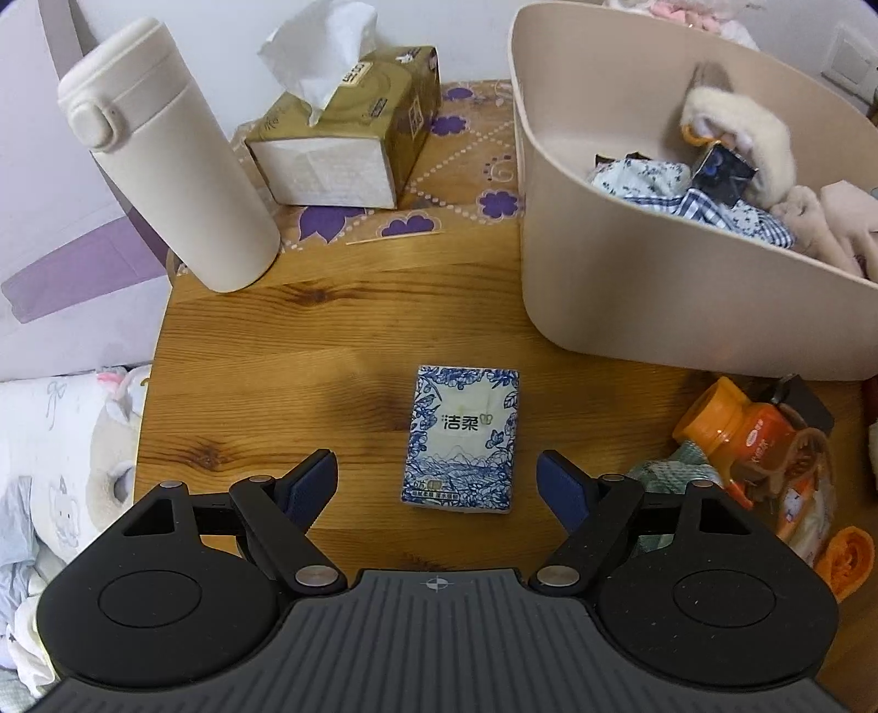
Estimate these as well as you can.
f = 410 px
the beige container-the orange bottle closer to camera	the beige container
est. distance the orange bottle @ (736, 431) to the blue-patterned tissue pack @ (462, 438)	12.6 centimetres
3D dist the beige container @ (615, 273) to the wooden counter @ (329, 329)	15.8 centimetres
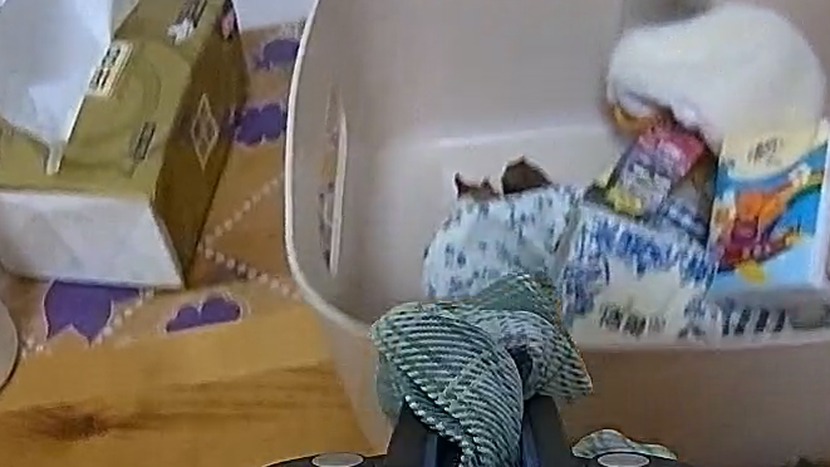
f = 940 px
the green fabric scrunchie-the cream plush closer to camera	the green fabric scrunchie
est. distance the tissue box @ (117, 152) to the beige plastic bin @ (735, 378)	25.7 centimetres
3D dist the green fabric scrunchie @ (484, 378) to the cream plush @ (721, 64)	27.2 centimetres
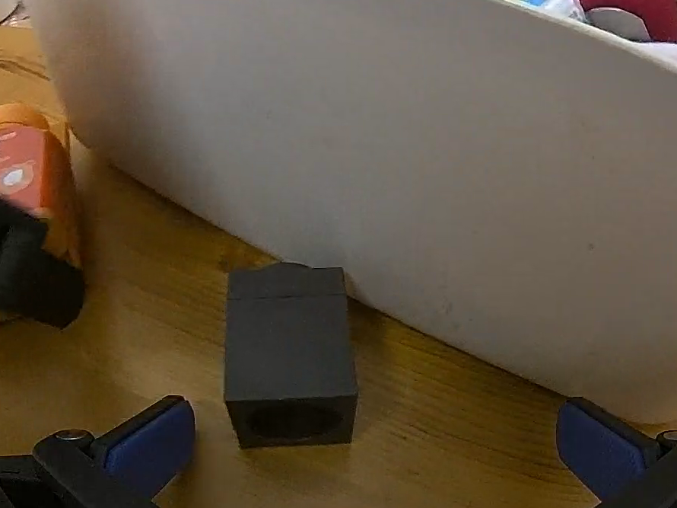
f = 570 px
est. distance the black box @ (288, 357) to the bottle @ (22, 177)	11.0 centimetres
